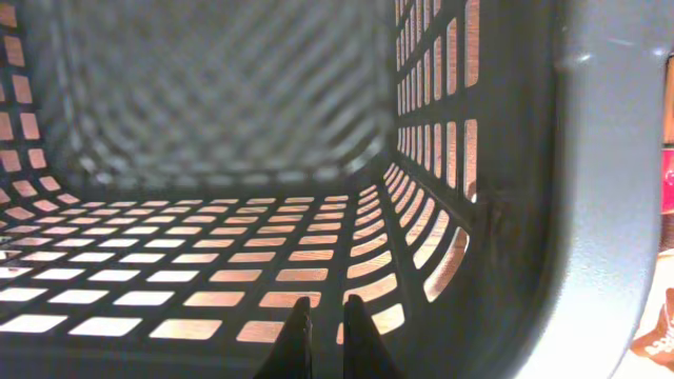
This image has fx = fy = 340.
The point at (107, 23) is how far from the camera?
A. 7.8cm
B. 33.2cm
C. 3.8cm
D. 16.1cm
B
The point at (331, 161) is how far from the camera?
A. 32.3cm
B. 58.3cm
A
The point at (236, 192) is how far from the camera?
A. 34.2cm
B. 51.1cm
A
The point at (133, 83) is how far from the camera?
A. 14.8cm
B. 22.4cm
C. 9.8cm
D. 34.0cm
D
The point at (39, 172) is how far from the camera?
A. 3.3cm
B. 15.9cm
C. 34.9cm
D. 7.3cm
C
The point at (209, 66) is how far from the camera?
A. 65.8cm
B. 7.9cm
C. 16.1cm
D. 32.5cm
D
